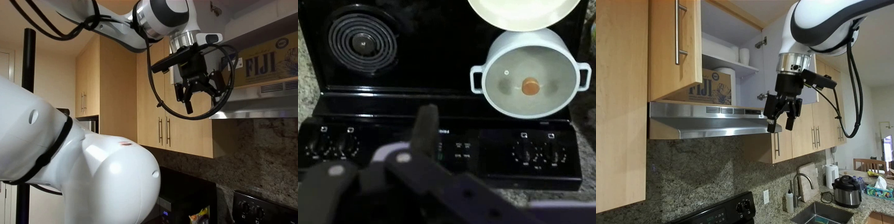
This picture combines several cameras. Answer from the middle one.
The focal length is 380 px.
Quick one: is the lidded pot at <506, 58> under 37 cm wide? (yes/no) Yes
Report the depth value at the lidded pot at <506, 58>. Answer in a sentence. The z-distance from the camera to the lidded pot at <506, 58> is 0.961 m.
